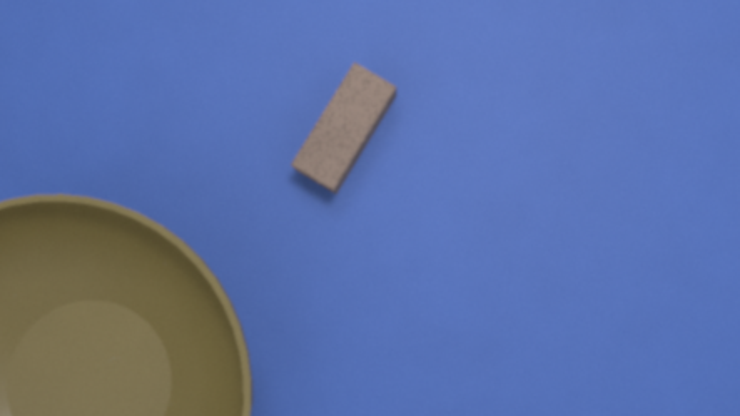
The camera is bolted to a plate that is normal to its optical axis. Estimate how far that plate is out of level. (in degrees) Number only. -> 5
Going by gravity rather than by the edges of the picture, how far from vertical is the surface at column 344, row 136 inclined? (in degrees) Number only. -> 90
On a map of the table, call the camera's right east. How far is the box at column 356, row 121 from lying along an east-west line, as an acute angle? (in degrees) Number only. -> 59
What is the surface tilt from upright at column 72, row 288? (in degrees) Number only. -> 62
